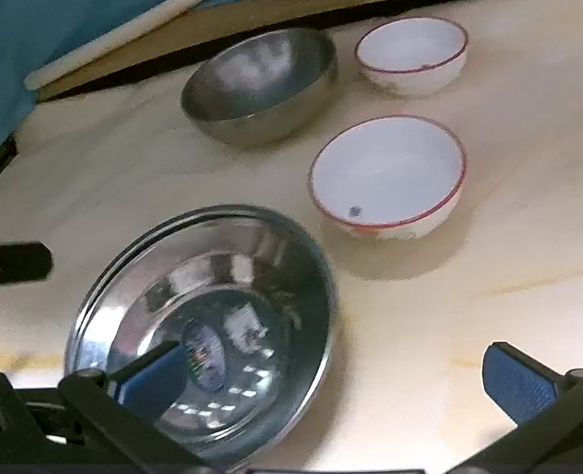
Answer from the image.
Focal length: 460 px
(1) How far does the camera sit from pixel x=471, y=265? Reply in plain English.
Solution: Pixel x=471, y=265 sits about 19.3 centimeters away.
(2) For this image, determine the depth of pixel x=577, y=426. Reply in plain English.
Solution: I'd estimate 6.1 centimeters.
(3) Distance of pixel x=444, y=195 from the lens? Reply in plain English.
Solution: It's roughly 22.8 centimeters from the lens.
